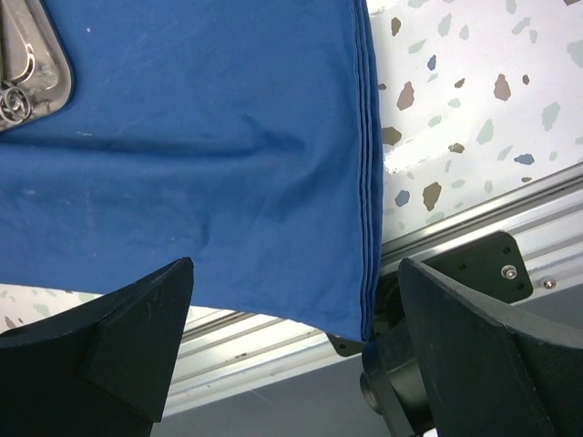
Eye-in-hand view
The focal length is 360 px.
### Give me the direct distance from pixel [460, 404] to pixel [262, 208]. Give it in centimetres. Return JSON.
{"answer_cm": 26.7}

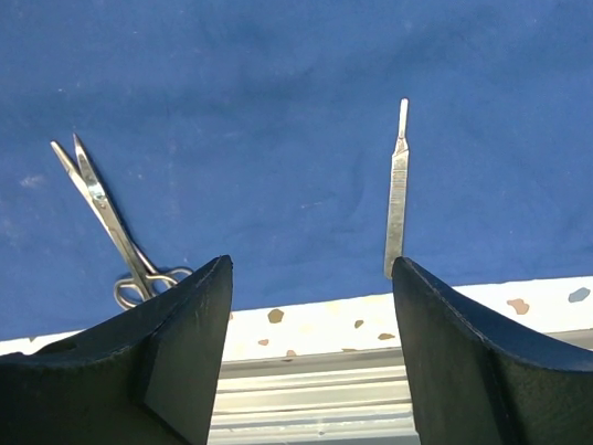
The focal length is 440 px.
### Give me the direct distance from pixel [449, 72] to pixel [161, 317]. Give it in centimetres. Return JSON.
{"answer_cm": 19.6}

